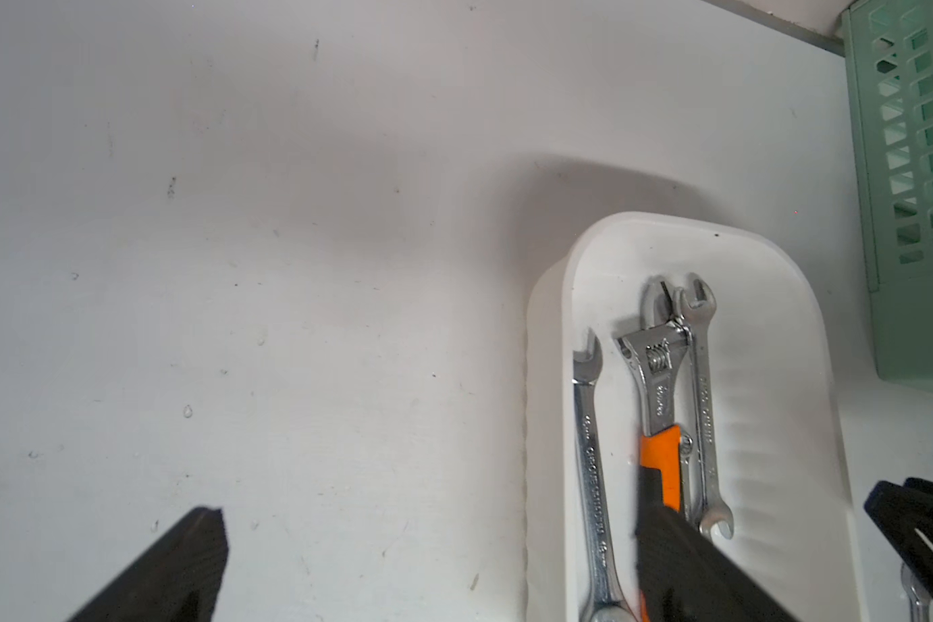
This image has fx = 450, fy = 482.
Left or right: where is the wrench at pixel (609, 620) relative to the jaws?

right

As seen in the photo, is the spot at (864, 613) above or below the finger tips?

below

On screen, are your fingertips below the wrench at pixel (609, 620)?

no

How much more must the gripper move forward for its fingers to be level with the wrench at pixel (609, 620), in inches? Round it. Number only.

3

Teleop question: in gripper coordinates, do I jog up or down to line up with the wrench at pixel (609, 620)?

down

